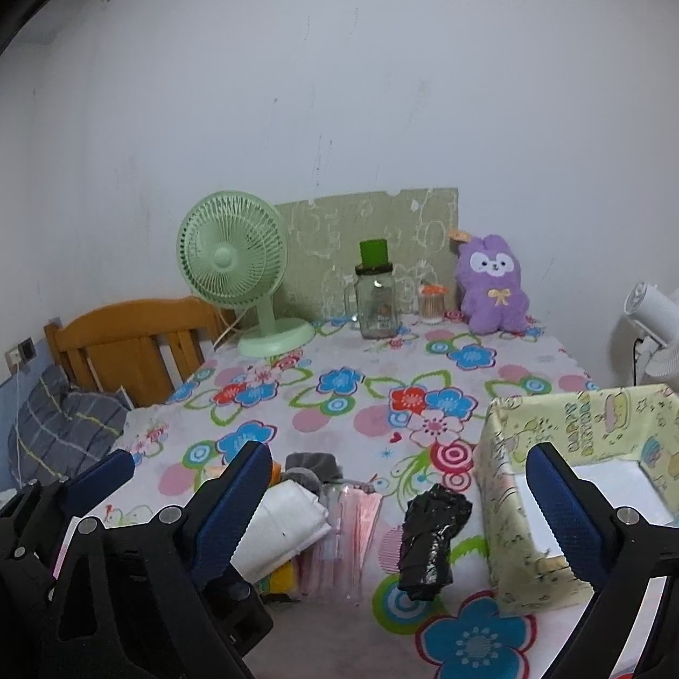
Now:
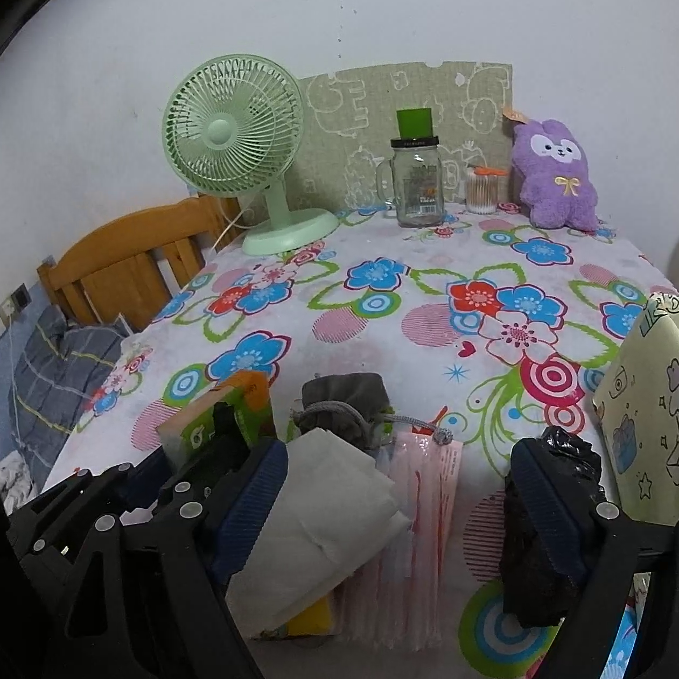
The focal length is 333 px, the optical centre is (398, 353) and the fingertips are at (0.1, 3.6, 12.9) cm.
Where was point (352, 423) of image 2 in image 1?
[312, 481]
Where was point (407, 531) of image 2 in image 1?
[335, 534]
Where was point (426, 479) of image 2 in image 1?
[346, 506]
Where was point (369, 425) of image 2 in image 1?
[324, 484]
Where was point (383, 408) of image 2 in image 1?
[335, 474]
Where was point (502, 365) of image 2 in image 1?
[418, 447]
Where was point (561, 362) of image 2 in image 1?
[461, 444]
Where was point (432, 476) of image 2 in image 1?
[351, 505]
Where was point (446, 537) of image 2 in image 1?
[365, 544]
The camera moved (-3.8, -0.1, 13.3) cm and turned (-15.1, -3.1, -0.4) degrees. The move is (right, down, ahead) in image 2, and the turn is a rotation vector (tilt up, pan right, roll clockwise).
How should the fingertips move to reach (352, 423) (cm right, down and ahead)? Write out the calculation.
Same point in image 1: (312, 481)
Lens distortion: too large to triangulate
Depth ≈ 18.4 cm
Right of the camera = (x − centre x) × depth / focal length = (352 − 398) × 18.4 / 333 = -2.5 cm
Down from the camera = (y − centre y) × depth / focal length = (423 − 353) × 18.4 / 333 = 3.9 cm
From the fingertips = (right, down, depth) − fingertips = (-2.5, 3.9, 18.4) − (0.1, 3.6, 12.9) = (-2.6, 0.3, 5.5) cm
Between the fingers? no
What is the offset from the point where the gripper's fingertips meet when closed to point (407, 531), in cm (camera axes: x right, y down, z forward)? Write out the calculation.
Same point in image 1: (335, 534)
Lens distortion: too large to triangulate
Depth ≈ 15.4 cm
Right of the camera ≈ 0.5 cm
Down from the camera ≈ 9.1 cm
From the fingertips = (right, down, depth) − fingertips = (0.5, 9.1, 15.4) − (0.1, 3.6, 12.9) = (0.4, 5.5, 2.5) cm
Between the fingers? no
